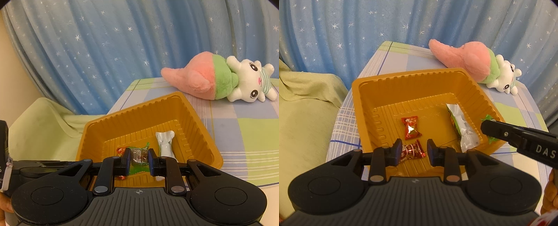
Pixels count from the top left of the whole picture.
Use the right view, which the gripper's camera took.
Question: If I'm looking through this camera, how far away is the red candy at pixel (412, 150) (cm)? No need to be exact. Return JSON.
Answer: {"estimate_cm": 22}

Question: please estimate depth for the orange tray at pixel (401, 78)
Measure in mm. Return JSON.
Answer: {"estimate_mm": 255}

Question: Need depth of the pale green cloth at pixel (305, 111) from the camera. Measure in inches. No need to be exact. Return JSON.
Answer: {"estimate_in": 22}

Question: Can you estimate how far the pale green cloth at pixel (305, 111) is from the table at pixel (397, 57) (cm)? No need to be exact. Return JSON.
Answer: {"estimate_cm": 64}

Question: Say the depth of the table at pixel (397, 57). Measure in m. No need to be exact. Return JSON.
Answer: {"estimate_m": 0.41}

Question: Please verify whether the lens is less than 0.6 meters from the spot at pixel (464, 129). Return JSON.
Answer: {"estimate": true}

